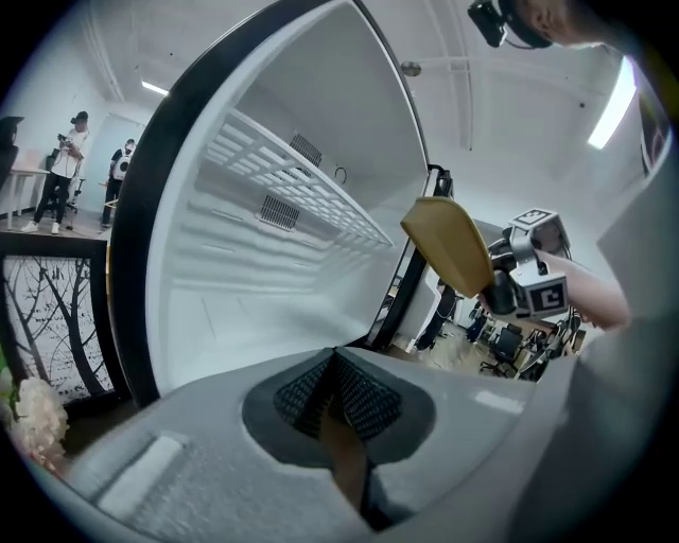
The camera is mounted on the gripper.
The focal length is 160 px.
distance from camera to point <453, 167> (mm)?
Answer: Approx. 2019 mm
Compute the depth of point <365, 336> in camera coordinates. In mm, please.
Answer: Approx. 363 mm
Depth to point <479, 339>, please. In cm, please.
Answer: Approx. 380.4 cm
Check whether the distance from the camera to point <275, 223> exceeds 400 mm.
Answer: No
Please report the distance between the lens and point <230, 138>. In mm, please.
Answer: Approx. 106 mm
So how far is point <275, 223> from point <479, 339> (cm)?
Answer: Approx. 622.8 cm
